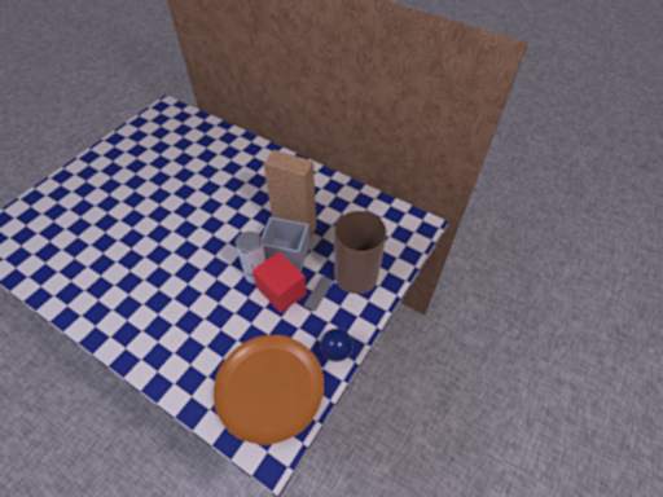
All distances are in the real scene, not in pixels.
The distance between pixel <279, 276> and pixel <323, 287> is 116 mm.
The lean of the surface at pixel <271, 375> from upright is 90 degrees.
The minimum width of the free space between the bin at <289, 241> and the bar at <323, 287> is 49 mm.
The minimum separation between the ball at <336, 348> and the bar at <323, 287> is 73 mm.
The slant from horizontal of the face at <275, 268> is 0 degrees.
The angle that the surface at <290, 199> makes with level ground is 90 degrees.
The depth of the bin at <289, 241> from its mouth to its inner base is 75 mm.
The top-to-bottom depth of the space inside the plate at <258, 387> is 15 mm.
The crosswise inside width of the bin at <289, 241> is 73 mm.
